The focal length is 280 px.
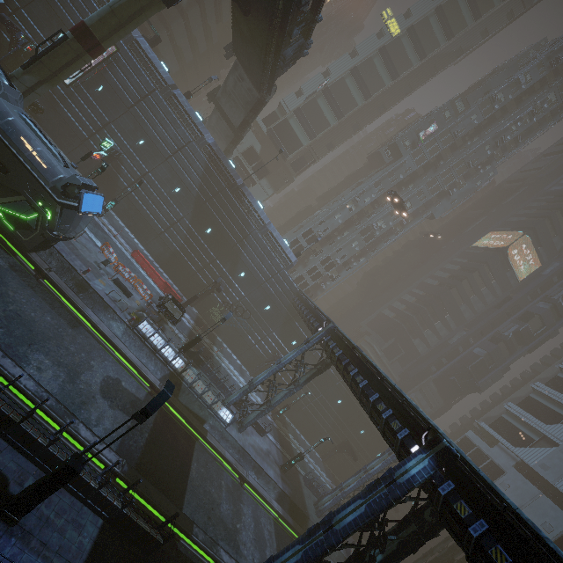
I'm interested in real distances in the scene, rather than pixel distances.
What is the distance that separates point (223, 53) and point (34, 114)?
1755 inches

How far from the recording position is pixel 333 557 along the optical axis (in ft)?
86.7

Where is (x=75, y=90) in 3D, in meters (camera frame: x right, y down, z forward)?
(-21.24, -19.70, 28.98)

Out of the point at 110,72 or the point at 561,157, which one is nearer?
the point at 110,72

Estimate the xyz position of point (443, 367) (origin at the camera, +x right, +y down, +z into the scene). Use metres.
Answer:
(32.95, 17.41, 57.16)

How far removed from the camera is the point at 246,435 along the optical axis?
25.2 meters

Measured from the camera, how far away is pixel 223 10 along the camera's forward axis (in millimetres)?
46688

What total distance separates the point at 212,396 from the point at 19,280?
14.8m

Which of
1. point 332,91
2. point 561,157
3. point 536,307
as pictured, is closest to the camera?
point 332,91

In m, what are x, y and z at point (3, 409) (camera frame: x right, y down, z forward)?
(-9.07, 4.17, 9.17)

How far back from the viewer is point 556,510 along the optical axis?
35750 millimetres

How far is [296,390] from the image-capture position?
2411 centimetres

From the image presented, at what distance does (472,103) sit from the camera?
177ft

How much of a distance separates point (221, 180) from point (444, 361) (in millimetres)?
54564

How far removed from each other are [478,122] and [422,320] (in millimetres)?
37859

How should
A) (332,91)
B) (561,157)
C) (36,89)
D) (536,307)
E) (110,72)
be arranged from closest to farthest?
(36,89) < (110,72) < (332,91) < (536,307) < (561,157)

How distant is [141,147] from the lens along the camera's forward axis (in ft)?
102

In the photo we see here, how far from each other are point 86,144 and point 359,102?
43046mm

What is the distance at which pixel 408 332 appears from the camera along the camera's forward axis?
5834cm

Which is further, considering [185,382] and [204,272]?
[204,272]

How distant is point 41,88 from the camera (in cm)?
1888

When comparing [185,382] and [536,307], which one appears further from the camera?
[536,307]

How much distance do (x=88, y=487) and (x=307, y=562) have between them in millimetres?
8477
